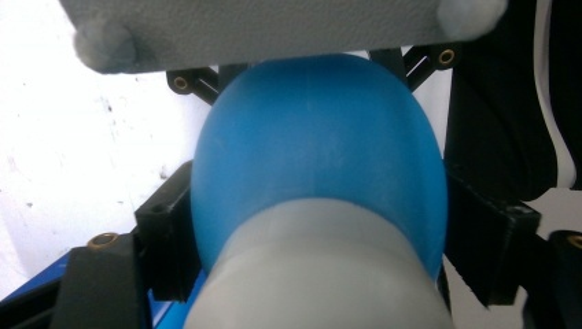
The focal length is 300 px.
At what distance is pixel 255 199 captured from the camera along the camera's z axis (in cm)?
6.8

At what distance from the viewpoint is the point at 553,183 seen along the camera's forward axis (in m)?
0.33

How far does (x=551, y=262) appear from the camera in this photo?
0.207ft

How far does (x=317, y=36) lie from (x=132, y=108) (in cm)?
24.8

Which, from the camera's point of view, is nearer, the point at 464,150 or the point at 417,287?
the point at 417,287

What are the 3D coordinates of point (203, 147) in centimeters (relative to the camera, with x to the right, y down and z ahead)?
(-2.2, -0.4, 7.7)

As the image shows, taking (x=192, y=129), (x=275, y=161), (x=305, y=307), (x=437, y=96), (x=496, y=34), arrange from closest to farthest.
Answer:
(x=305, y=307) → (x=275, y=161) → (x=437, y=96) → (x=192, y=129) → (x=496, y=34)

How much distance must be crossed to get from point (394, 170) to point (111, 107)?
10.67 inches

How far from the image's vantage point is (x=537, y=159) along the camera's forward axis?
1.029ft

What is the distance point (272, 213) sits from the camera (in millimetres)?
62

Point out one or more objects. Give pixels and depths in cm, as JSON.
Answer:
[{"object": "blue bottle", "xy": [316, 170], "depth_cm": 6.7}]

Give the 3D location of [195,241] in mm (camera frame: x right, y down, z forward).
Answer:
(-26, 22, 83)

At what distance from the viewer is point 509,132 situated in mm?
320

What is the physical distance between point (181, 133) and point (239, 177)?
0.21 metres

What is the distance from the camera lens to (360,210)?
0.06m

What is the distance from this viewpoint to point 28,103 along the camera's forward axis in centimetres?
26.8

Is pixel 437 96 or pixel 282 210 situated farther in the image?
pixel 437 96
